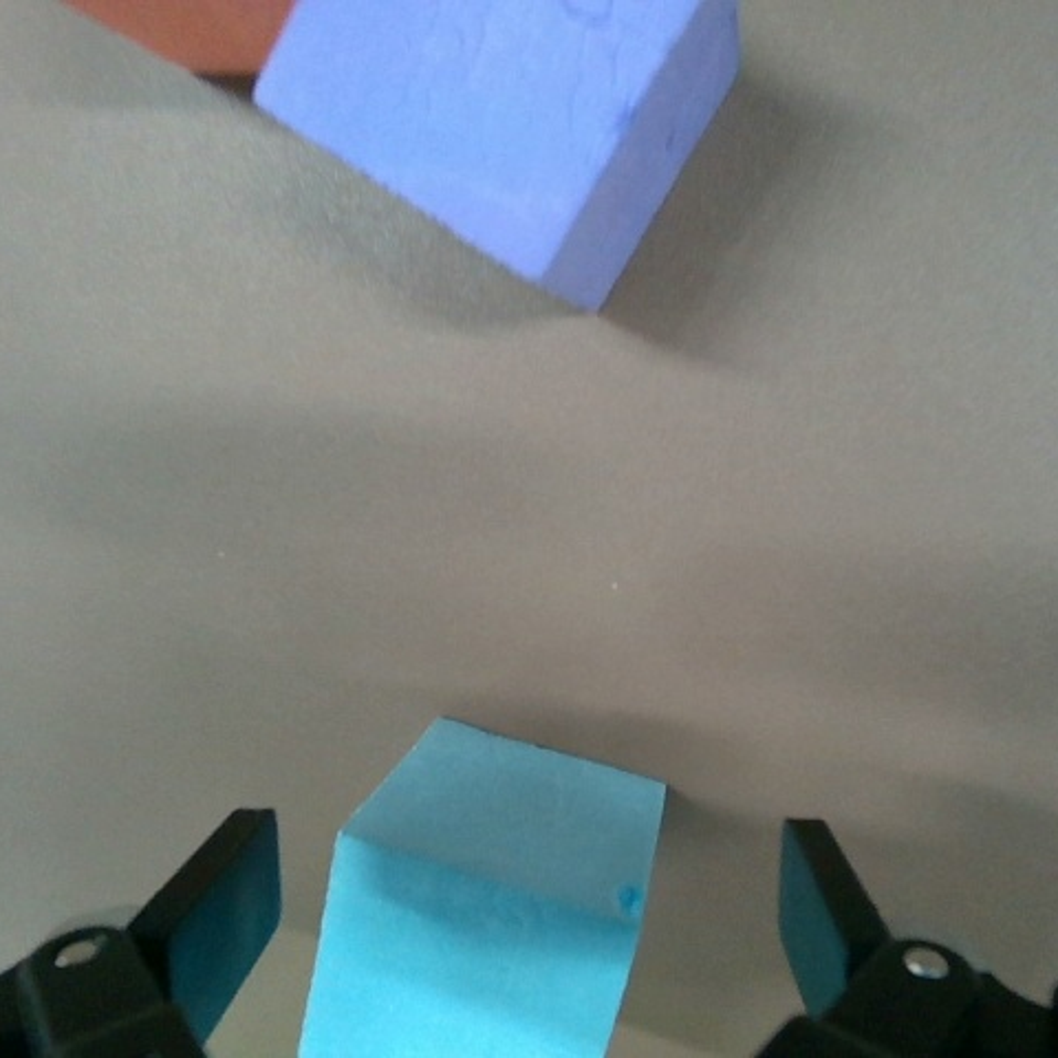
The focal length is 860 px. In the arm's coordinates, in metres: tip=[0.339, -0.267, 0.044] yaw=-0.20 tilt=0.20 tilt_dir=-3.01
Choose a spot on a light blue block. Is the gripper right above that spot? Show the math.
Light blue block: at (492, 871)
Going straight down, the gripper lands at: (547, 826)
Offset right in the image ~ -0.008 m
Offset up in the image ~ -0.003 m
Image right, in the arm's axes = (cos(yaw), sin(yaw)) = (cos(-0.20), sin(-0.20)) = (0.980, -0.199)
Image up, in the arm's axes = (-sin(yaw), cos(yaw)) = (0.199, 0.980)
Move = offset right * image right + offset up * image up = -0.008 * (0.980, -0.199) + (-0.003) * (0.199, 0.980) = (-0.008, -0.001) m
Goal = tip + move = (0.339, -0.267) + (-0.008, -0.001) = (0.331, -0.268) m
Distance to move = sqrt((-0.008)**2 + (-0.001)**2) = 0.008 m
Lined up (within 0.02 m)? 0.008 < 0.02, so yes
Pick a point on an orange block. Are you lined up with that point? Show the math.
Orange block: at (203, 34)
Going straight down, the gripper lands at: (547, 826)
Offset right in the image ~ -0.068 m
Offset up in the image ~ 0.163 m
Image right, in the arm's axes = (cos(yaw), sin(yaw)) = (cos(-0.20), sin(-0.20)) = (0.980, -0.199)
Image up, in the arm's axes = (-sin(yaw), cos(yaw)) = (0.199, 0.980)
Move = offset right * image right + offset up * image up = -0.068 * (0.980, -0.199) + 0.163 * (0.199, 0.980) = (-0.034, 0.173) m
Goal = tip + move = (0.339, -0.267) + (-0.034, 0.173) = (0.305, -0.094) m
Distance to move = sqrt((-0.034)**2 + 0.173**2) = 0.176 m
Lined up (within 0.02 m)? 0.176 >= 0.02, so no
